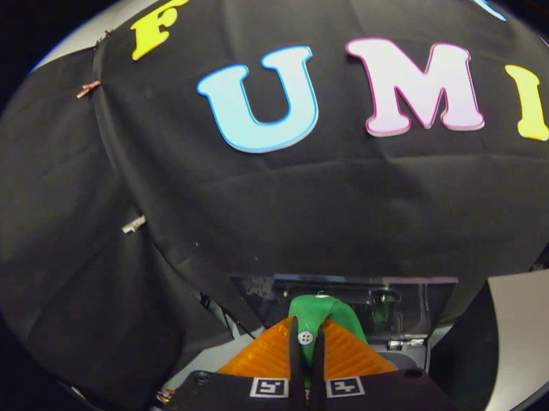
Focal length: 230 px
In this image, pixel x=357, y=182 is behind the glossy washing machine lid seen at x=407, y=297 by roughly 33.3 centimetres.
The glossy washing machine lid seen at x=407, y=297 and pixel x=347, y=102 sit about 50.1 centimetres from each other.
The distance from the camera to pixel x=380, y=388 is 4.5 centimetres.
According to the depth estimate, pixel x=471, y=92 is 34.9 centimetres from the camera.
